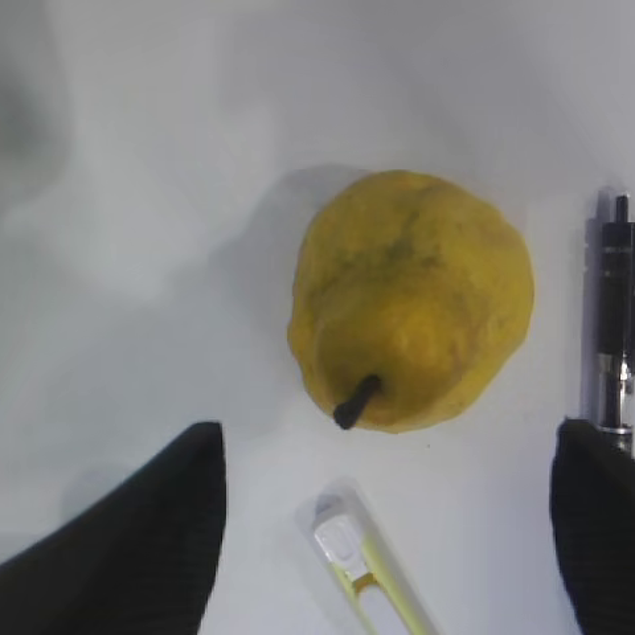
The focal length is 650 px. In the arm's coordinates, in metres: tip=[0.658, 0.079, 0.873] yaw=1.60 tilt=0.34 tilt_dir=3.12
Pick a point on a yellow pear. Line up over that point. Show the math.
Yellow pear: pixel (413, 307)
Spot straight below the gripper: (388, 447)
Error right in the image ≈ 0.005 m
Error up in the image ≈ 0.029 m
Image right, in the arm's axes = (cos(yaw), sin(yaw)) = (cos(1.60), sin(1.60)) = (-0.029, 1.000)
Image up, in the arm's axes = (-sin(yaw), cos(yaw)) = (-1.000, -0.029)
Move = error right · image right + error up · image up = 0.005 · (-0.029, 1.000) + 0.029 · (-1.000, -0.029) = (-0.029, 0.004) m
Goal = tip + move = (0.658, 0.079) + (-0.029, 0.004) = (0.629, 0.083) m
Distance to move = √((-0.029)² + 0.004²) = 0.029 m
Lined up before moving (within 0.02 m)? 0.029 ≥ 0.02, so no
